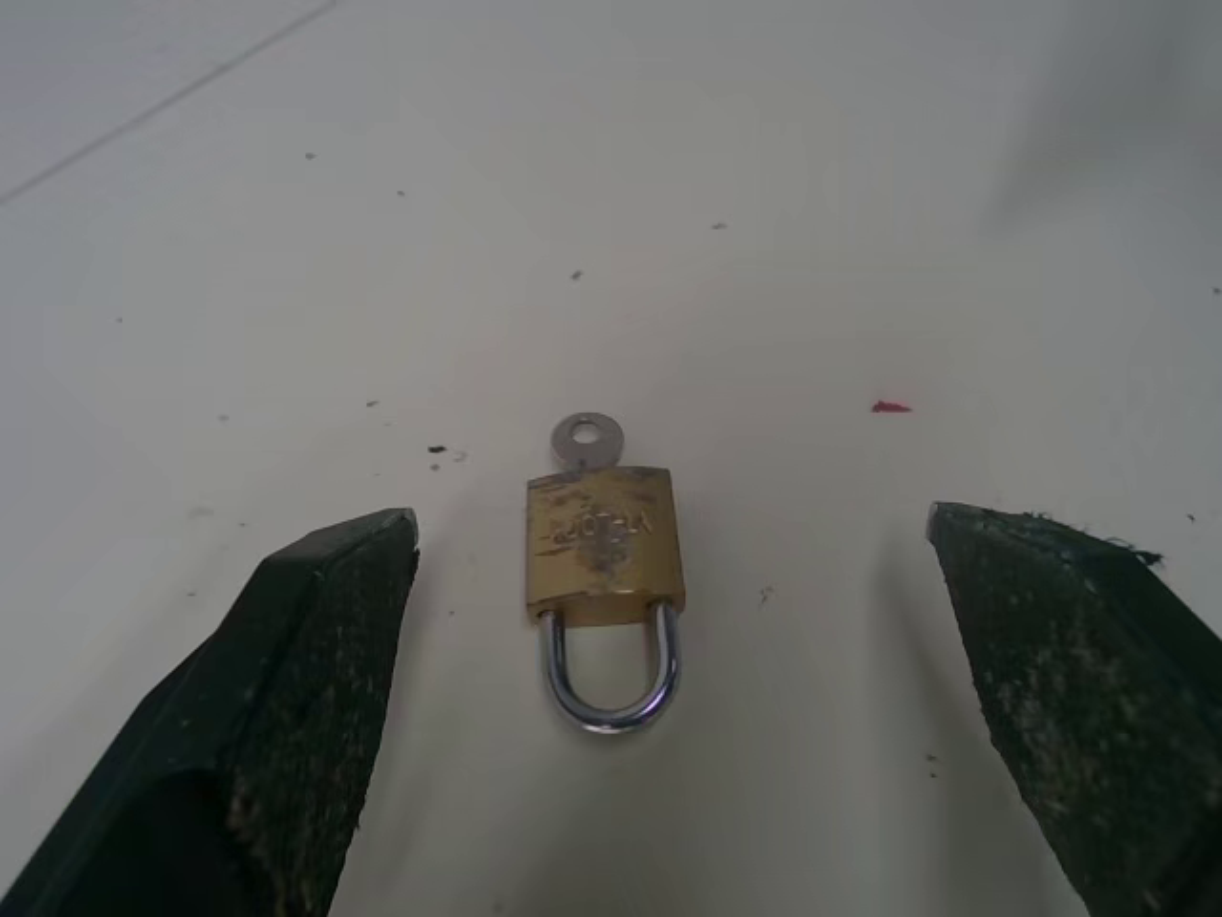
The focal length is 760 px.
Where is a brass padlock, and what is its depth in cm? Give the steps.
Position in the image: (604, 564)
Edges: (527, 573), (680, 573)
Span in pixels = 680 - 527 = 153 px
Actual span ~ 2.2 cm
Depth = focal length * actual span / span in pixels = 760 * 2.2 / 153 = 10.9 cm
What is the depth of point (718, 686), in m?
0.105
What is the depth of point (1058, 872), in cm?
9.0
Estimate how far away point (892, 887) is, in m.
0.090
